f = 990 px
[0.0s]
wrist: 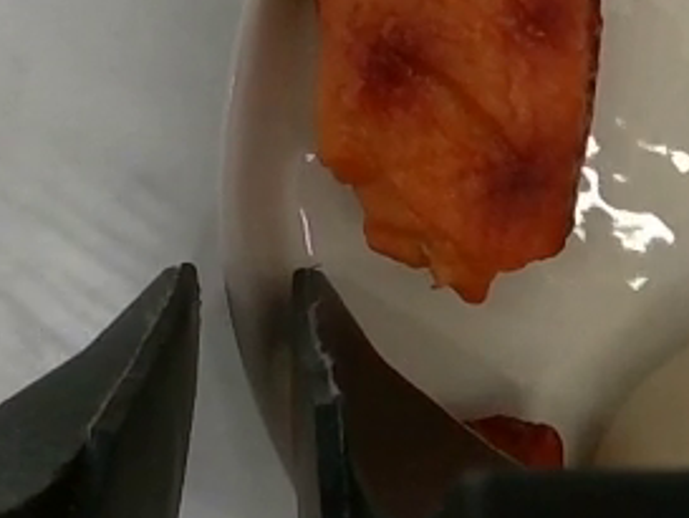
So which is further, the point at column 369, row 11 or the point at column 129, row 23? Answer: the point at column 129, row 23
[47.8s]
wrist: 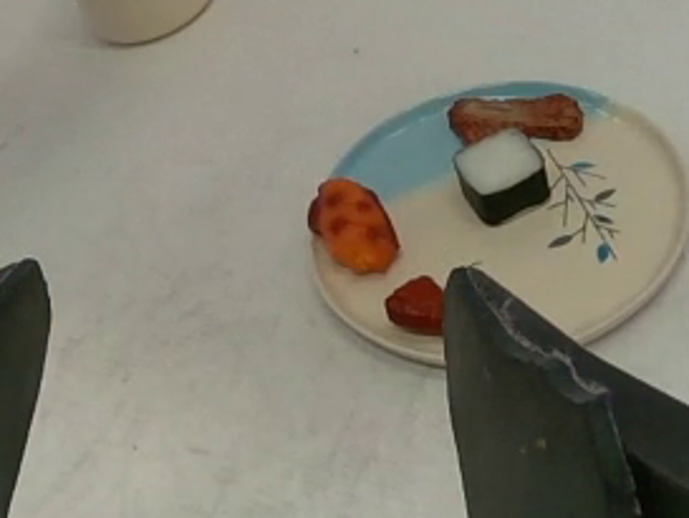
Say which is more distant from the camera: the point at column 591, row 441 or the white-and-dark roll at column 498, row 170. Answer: the white-and-dark roll at column 498, row 170
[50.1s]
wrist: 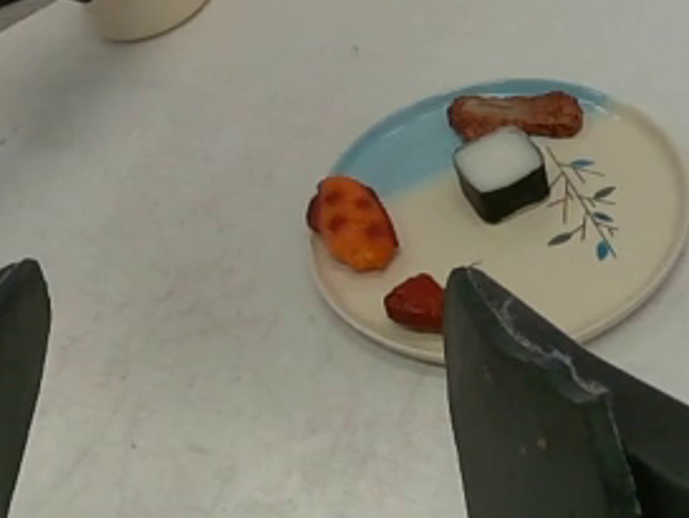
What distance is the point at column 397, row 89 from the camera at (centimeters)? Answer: approx. 66 centimetres
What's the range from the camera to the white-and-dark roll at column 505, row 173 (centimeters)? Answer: approx. 53 centimetres
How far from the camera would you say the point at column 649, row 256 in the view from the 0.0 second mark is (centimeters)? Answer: approx. 15 centimetres
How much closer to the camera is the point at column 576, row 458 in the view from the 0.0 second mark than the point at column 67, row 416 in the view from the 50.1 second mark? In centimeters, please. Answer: 39 centimetres
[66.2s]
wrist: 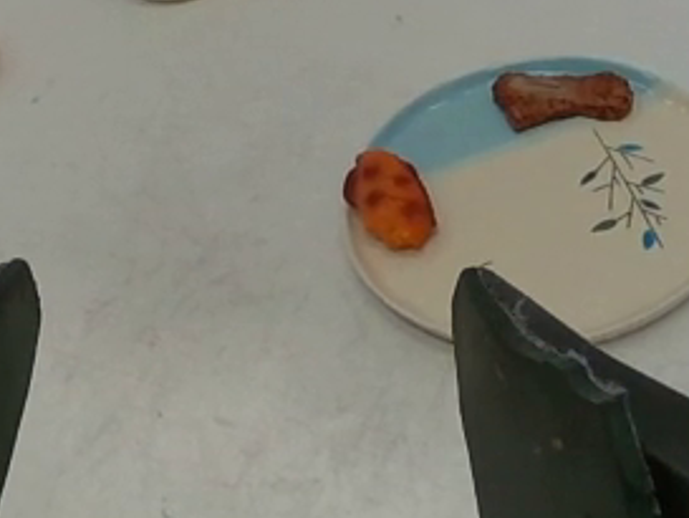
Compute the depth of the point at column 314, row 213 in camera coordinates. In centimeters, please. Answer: approx. 58 centimetres
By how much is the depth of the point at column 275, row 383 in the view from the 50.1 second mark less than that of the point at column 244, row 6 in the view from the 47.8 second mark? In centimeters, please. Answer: 26 centimetres
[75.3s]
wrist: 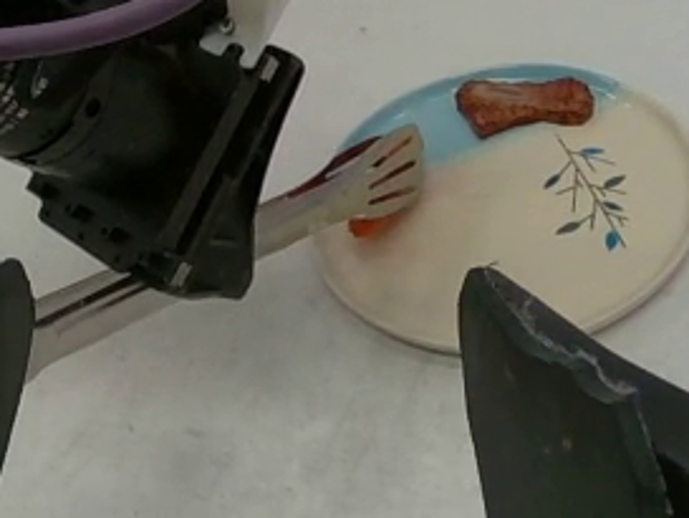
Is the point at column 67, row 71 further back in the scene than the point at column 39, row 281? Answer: no
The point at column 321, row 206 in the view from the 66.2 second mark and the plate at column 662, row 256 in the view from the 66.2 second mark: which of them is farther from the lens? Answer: the point at column 321, row 206 in the view from the 66.2 second mark
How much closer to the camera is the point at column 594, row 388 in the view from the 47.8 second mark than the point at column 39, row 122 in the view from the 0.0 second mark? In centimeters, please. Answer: 5 centimetres
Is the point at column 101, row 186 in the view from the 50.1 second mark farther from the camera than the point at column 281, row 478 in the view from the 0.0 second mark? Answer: yes
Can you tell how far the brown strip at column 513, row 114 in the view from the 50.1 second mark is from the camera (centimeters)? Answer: approx. 59 centimetres
